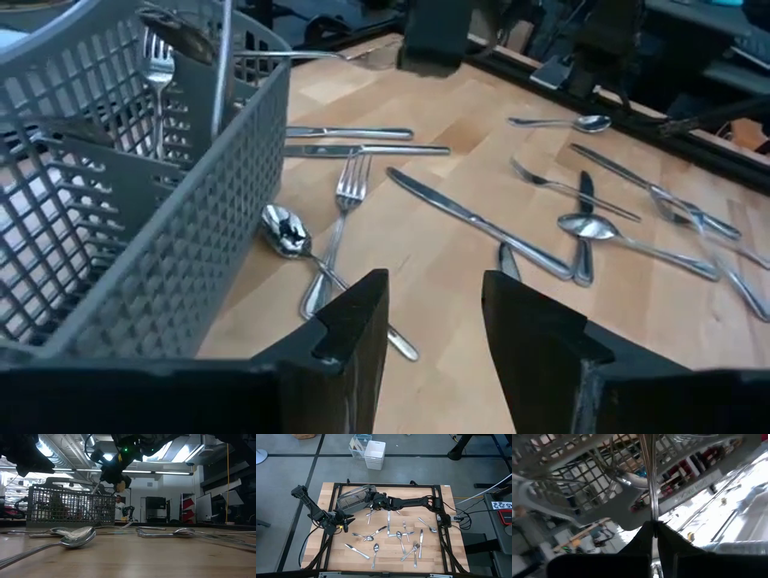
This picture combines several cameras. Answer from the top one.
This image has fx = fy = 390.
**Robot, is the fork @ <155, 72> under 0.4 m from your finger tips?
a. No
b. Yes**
b

